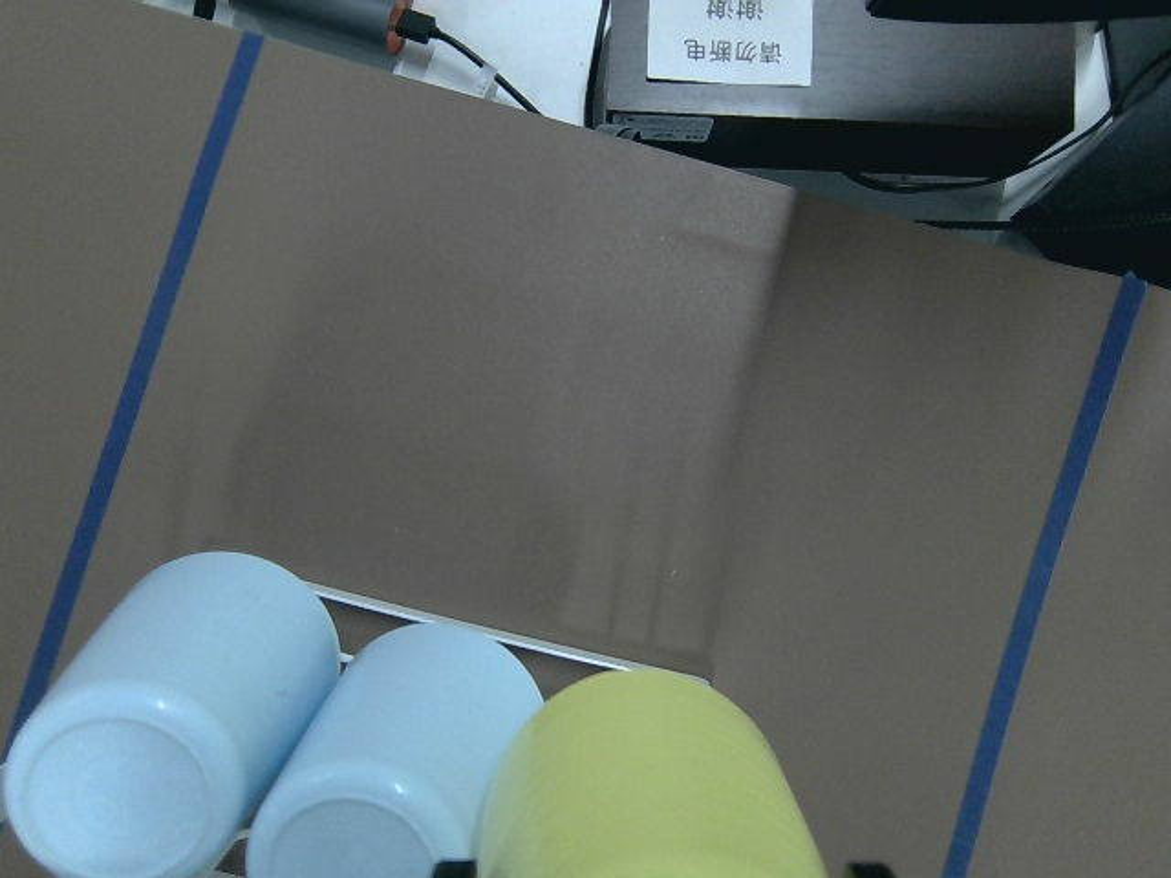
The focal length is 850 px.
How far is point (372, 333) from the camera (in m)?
0.370
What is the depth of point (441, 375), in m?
0.369
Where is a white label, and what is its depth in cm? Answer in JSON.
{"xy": [701, 41], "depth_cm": 41.1}
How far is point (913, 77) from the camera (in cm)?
41.1
